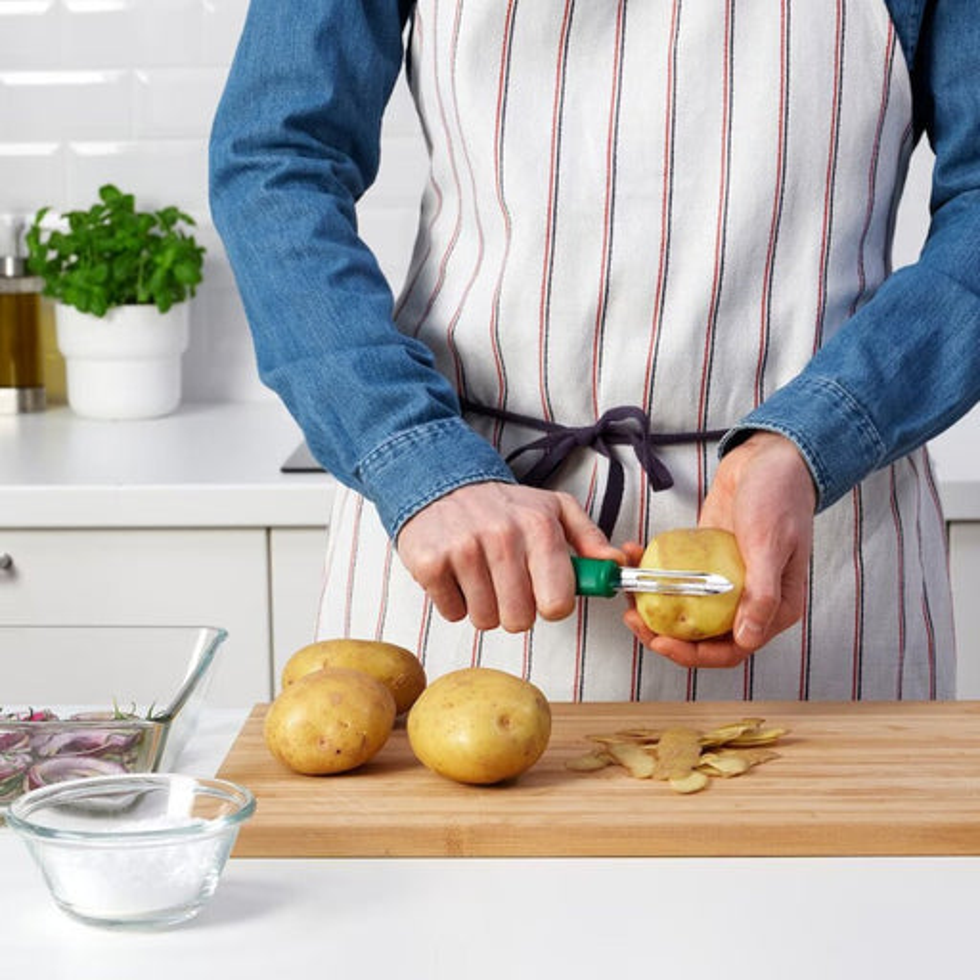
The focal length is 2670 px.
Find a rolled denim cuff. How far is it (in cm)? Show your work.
Pixel: (820, 433)
Opposite edges: (762, 404), (881, 464)
Size in the image = √((881 − 762)² + (464 − 404)²) = 133 px
Real size ≈ 8.3 cm
Depth = focal length × real size ÷ size in the image = 2670 × 8.3 ÷ 133 = 166.6 cm
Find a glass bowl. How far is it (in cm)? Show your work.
Pixel: (133, 845)
Opposite edges: (29, 848), (236, 837)
Size in the image = √((236 − 29)² + (848 − 837)²) = 207 px
Real size ≈ 10.3 cm
Depth = focal length × real size ÷ size in the image = 2670 × 10.3 ÷ 207 = 132.9 cm
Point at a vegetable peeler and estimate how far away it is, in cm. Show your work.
Pixel: (642, 580)
Opposite edges: (575, 575), (734, 586)
Size in the image = √((734 − 575)² + (586 − 575)²) = 159 px
Real size ≈ 9.4 cm
Depth = focal length × real size ÷ size in the image = 2670 × 9.4 ÷ 159 = 157.8 cm
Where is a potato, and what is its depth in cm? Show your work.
Pixel: (479, 726)
Opposite edges: (408, 728), (550, 722)
Size in the image = √((550 − 408)² + (728 − 722)²) = 142 px
Real size ≈ 7.9 cm
Depth = focal length × real size ÷ size in the image = 2670 × 7.9 ÷ 142 = 148.5 cm
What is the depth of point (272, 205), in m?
1.762
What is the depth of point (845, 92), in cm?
179.0
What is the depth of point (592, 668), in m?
1.813
